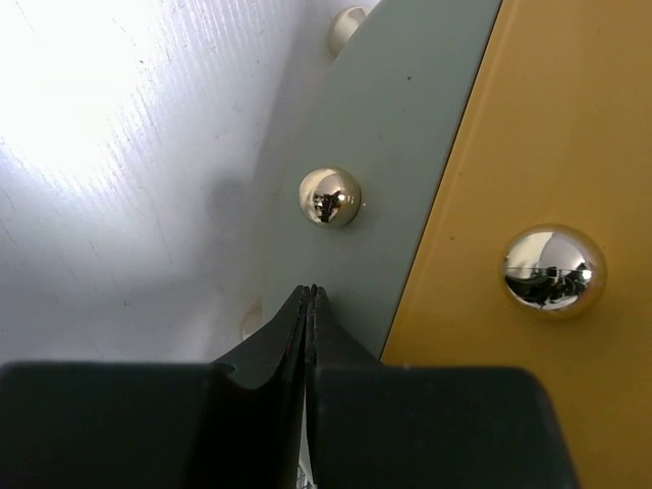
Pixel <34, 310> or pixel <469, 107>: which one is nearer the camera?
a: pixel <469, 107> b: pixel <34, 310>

a

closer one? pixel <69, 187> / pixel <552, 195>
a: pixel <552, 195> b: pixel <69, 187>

a

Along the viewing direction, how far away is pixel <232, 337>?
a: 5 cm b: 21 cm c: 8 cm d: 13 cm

b

